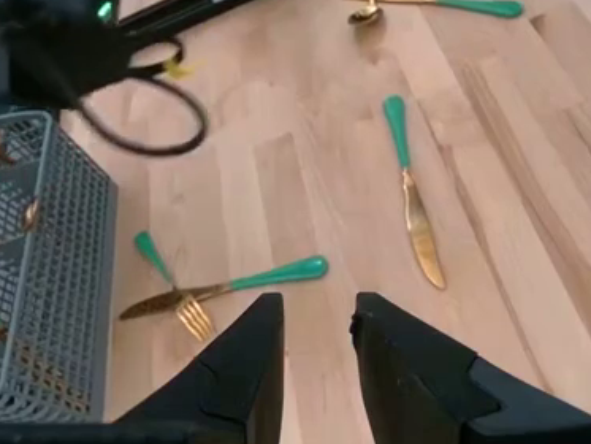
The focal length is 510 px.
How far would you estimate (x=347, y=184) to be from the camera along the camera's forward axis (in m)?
0.53

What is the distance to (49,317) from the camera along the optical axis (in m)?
0.46

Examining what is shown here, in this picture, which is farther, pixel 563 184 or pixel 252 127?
pixel 252 127

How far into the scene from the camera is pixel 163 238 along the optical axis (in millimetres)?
571

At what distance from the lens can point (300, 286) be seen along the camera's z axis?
0.48 m

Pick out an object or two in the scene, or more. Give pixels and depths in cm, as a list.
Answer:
- fork (192,316): 50.4 cm

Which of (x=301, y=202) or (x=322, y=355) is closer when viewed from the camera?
(x=322, y=355)

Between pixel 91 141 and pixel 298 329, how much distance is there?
1.408 ft

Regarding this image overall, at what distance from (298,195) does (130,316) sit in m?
0.22

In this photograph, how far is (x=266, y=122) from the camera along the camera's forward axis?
61.1 centimetres

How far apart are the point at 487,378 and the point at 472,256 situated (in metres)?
0.40

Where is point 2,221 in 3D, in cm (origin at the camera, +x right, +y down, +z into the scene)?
(-30.3, -0.1, 51.5)

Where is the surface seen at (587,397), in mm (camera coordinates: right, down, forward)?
(205, 123, 365)

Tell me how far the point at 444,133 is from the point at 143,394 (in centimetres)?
38.9

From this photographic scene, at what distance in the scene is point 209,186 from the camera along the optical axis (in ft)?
1.93

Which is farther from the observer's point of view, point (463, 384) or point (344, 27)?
point (344, 27)

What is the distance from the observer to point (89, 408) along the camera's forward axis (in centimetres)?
47.3

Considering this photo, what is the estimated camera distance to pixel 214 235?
549mm
